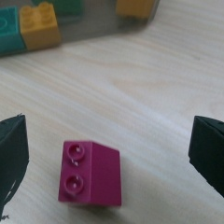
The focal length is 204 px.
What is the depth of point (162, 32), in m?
0.194
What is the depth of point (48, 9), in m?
0.158
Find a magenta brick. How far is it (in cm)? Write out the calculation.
Pixel: (92, 174)
Edges: (89, 203), (93, 142)
Size in the image = √((93 - 89)² + (203 - 142)²) = 61 px
True size ≈ 3.1 cm
Depth = focal length × true size / size in the image = 204 × 3.1 / 61 = 10.4 cm
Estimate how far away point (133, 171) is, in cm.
13.1
